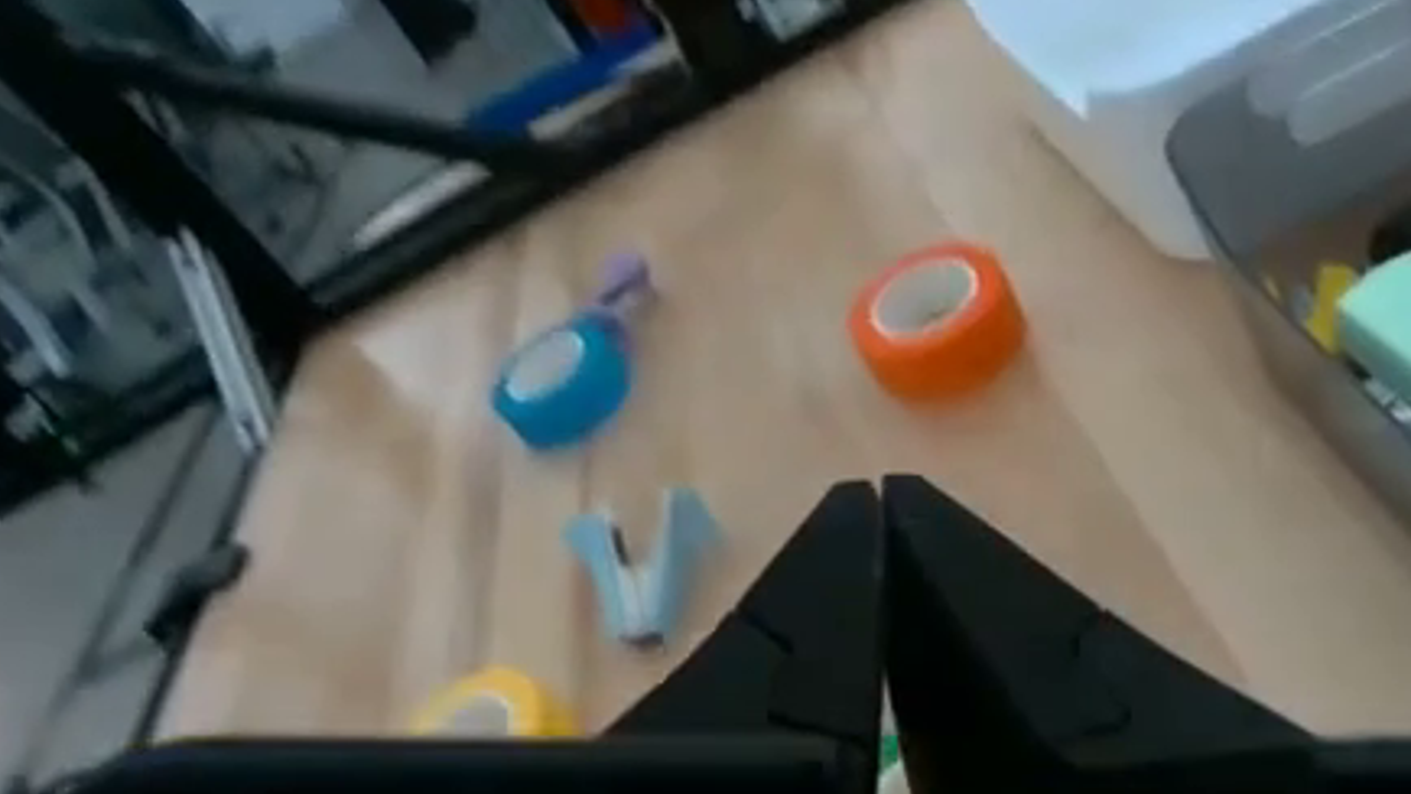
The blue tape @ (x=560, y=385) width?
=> 67 mm.
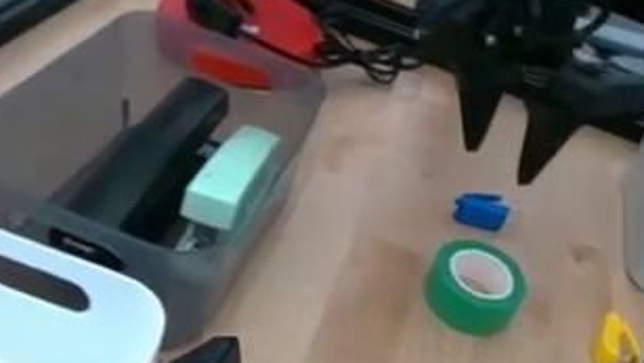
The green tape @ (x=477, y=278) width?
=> 59 mm.
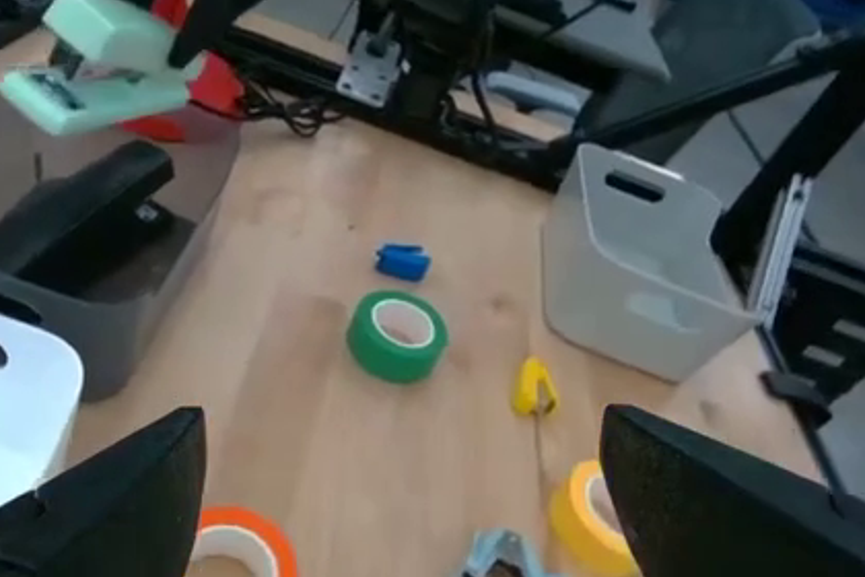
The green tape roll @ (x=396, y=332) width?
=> 59 mm.
